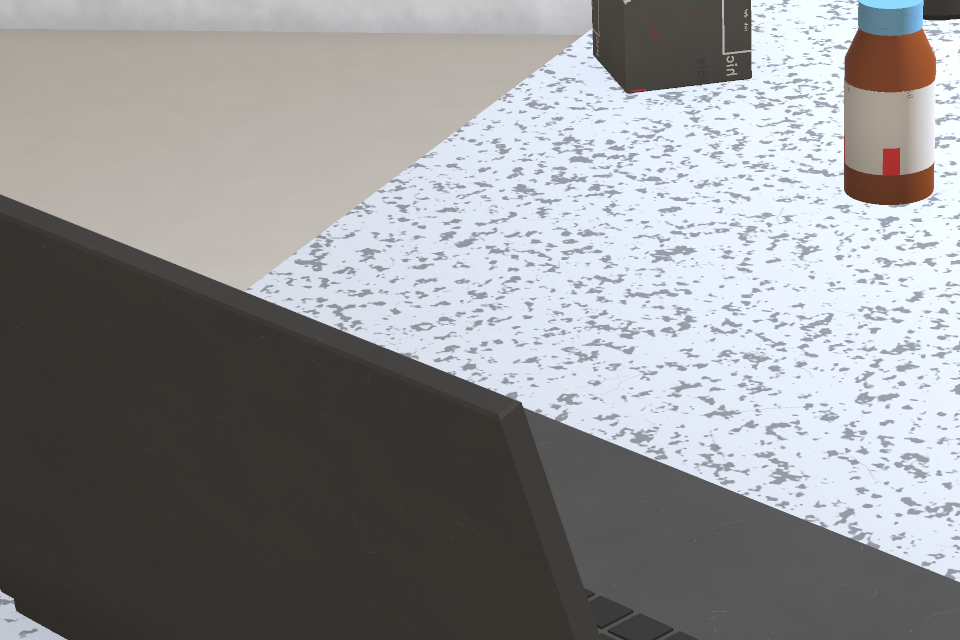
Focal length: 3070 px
farther from camera (point (108,230) vs the bottle at (889,105)) - Point (108,230)
camera depth of point (54,540) - 1.04 meters
estimated depth of point (50,512) - 1.03 meters
direct distance point (54,540)–the bottle at (889,105) - 0.54 meters
camera-to-point (486,195) distance - 1.48 meters
lens-to-point (498,394) distance - 0.77 meters
point (585,24) distance to camera - 3.98 meters
